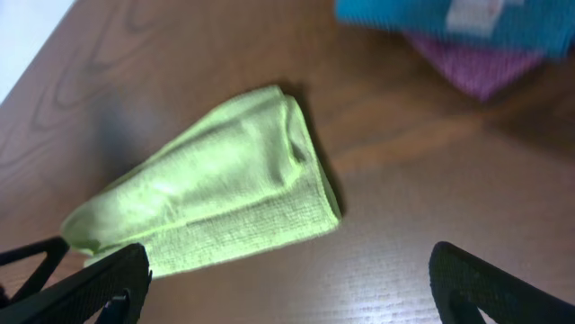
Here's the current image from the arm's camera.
Prompt: Sliding the blue cloth located at (535,23) straight sideways out of the frame, which way is the longer trip, right or left?
Response: left

Prompt: If this image were projected onto a see-through screen, is the blue cloth located at (535,23) on the left or right for viewers on the projector's side?
Response: right

